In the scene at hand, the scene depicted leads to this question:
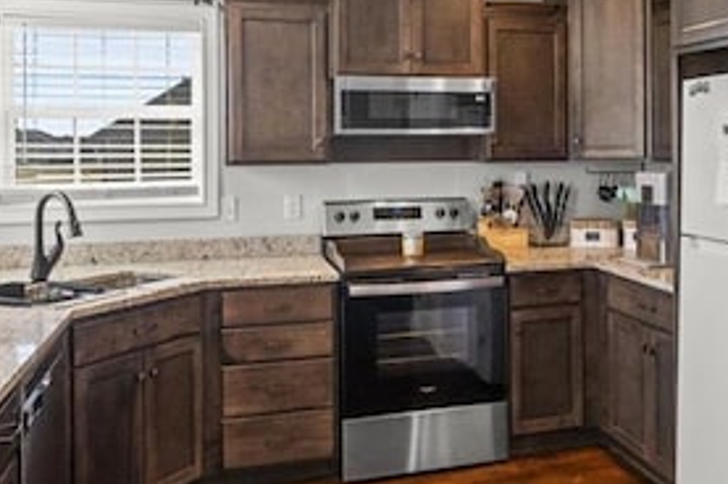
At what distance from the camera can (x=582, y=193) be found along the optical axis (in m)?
4.46

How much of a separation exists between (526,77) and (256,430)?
6.87ft

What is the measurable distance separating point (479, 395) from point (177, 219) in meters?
1.68

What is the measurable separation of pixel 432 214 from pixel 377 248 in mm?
332

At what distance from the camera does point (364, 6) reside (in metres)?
3.73

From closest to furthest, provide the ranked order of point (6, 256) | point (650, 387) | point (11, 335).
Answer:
1. point (11, 335)
2. point (650, 387)
3. point (6, 256)

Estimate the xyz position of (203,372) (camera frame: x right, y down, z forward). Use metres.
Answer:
(-0.64, 0.51, 3.59)

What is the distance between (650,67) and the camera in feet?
12.2

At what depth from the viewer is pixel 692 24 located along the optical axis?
2.59 m

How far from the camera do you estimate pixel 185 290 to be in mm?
3471

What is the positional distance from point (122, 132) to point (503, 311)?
202 cm

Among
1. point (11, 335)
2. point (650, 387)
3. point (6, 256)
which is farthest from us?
point (6, 256)

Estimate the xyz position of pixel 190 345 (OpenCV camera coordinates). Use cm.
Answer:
(-68, 40, 352)

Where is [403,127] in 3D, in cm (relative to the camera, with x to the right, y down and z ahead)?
(20, -55, 384)

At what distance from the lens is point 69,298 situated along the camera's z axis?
3223mm

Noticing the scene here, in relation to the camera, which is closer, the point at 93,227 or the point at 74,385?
the point at 74,385

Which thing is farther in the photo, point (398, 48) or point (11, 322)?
point (398, 48)

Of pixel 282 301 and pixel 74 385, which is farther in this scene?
pixel 282 301

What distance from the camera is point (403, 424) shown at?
3.72m

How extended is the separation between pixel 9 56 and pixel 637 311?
10.0ft

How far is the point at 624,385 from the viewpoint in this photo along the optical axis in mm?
3574

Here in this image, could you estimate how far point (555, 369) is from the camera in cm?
385

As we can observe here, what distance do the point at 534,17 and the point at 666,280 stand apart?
1595 mm
